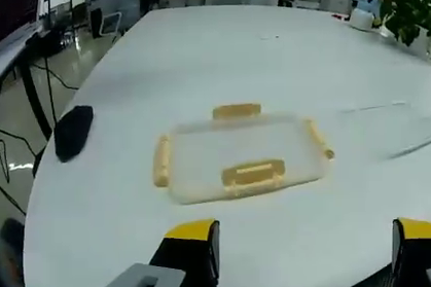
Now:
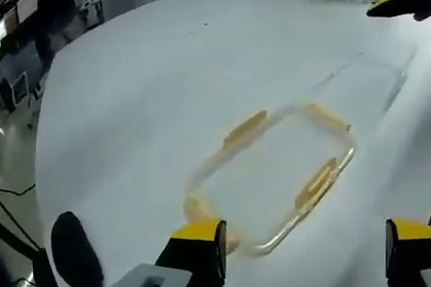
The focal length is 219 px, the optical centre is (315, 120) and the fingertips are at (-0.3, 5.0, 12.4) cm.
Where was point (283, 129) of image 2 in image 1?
[271, 129]
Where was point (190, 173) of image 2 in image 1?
[178, 124]
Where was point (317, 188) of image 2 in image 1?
[250, 178]
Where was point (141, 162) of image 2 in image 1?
[156, 102]
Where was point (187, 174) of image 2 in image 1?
[176, 124]
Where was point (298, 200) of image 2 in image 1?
[224, 175]
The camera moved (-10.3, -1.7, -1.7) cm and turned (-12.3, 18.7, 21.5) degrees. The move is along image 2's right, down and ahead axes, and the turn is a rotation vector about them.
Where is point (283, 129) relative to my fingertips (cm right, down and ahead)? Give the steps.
In image 1: (271, 129)
Lens distortion: small
With the camera's turn undone = (271, 129) rotated by (12.3, -18.7, -21.5) degrees = (188, 113)
Parallax in x = 188 - 283 = -95 px
Pixels from centre = 188 - 315 = -127 px
Depth = (focal length * move right - pixels from centre * move ahead) / parallax = (219 * (-10.3) - (-127) * (-1.7)) / (-95) = (-2255.7 - 215.9) / (-95) = -2471.6 / (-95) = 26.0 cm
Right of the camera = (x - centre x) * depth / focal length = (283 - 315) * 26.0 / 219 = -3.8 cm
Down from the camera = (y - centre y) * depth / focal length = (129 - 120) * 26.0 / 219 = 1.1 cm
Offset = (right, down, depth) - fingertips = (-3.8, 1.1, 26.0) - (-0.3, 5.0, 12.4) = (-3.5, -3.9, 13.6) cm
If I closed now, would that point be between the fingertips? no
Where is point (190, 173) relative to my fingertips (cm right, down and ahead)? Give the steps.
In image 1: (178, 124)
Lens distortion: noticeable, but triangulation still works here
With the camera's turn undone = (178, 124) rotated by (12.3, -18.7, -21.5) degrees = (58, 154)
Parallax in x = 58 - 190 = -132 px
Pixels from centre = 58 - 315 = -257 px
Depth = (focal length * move right - pixels from centre * move ahead) / parallax = (219 * (-10.3) - (-257) * (-1.7)) / (-132) = (-2255.7 - 436.9) / (-132) = -2692.6 / (-132) = 20.4 cm
Right of the camera: about -13.4 cm
Down from the camera: about 5.8 cm
Offset = (right, down, depth) - fingertips = (-13.4, 5.8, 20.4) - (-0.3, 5.0, 12.4) = (-13.1, 0.8, 8.0) cm
If I closed now, would that point be between the fingertips? no
